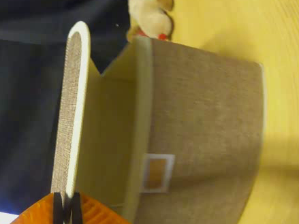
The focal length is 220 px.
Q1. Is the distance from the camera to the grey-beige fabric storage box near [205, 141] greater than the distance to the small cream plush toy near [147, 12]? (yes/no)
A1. No.

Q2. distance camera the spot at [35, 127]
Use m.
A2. 0.977 m.

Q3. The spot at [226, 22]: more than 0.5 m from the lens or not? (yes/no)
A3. No.

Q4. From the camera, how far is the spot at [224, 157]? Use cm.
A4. 22.1 cm.

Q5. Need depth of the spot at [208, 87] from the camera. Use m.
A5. 0.213 m.

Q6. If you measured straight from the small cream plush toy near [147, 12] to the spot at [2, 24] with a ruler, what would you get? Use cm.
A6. 93.0 cm.

